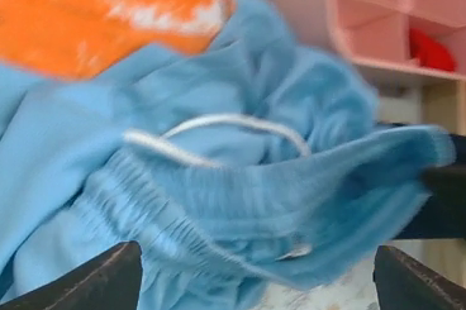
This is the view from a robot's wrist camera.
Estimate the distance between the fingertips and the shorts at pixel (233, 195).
18.0 cm
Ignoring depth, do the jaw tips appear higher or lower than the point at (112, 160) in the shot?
lower
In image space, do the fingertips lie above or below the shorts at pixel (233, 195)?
below
